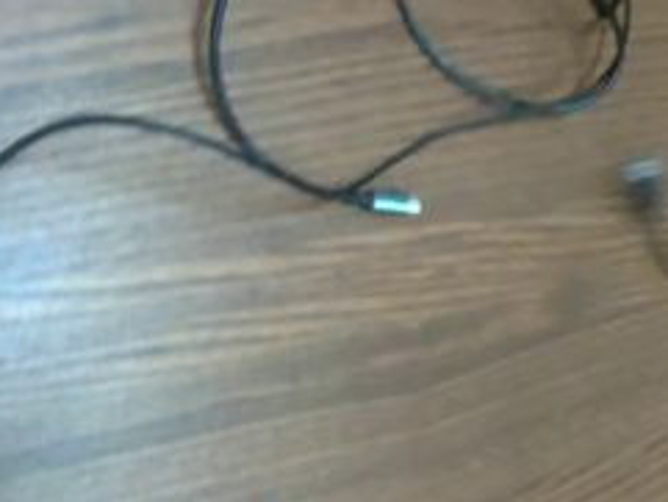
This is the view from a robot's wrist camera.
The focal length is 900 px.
> How far into the scene is point (62, 461), counting from the camera? A rough figure will do.
about 43 cm
> At what distance from the camera does point (62, 417) appear? A rough figure will do.
about 43 cm
> Give the depth of point (90, 29) relative to the camera. A rough figure will do.
about 46 cm
> Need depth of point (325, 131) from the camera. A rough figure will do.
about 50 cm
> Kindly provide the distance between point (90, 29) and point (62, 461). A rough figure will do.
about 20 cm
> Estimate, in the real 3D scene, the distance from point (325, 131) to point (389, 456). A rough figure will do.
about 18 cm
> If I'm looking through this camera, how far away is point (600, 206)? A rough figure will do.
about 58 cm
> How long would a straight line from point (62, 417) to point (600, 206) be? A rough figure will do.
about 35 cm
